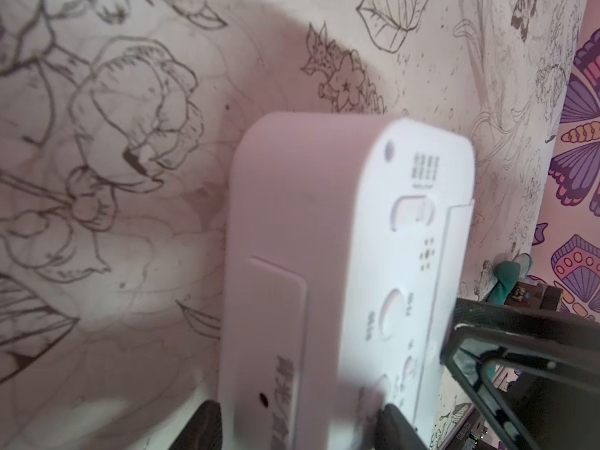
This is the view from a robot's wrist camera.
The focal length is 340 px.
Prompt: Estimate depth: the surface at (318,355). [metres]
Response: I'd estimate 0.074 m.

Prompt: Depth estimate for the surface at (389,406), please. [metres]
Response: Close to 0.093 m.

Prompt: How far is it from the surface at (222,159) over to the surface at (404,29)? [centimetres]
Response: Around 11.4 cm, point to point.

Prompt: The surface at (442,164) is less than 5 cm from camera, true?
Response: no

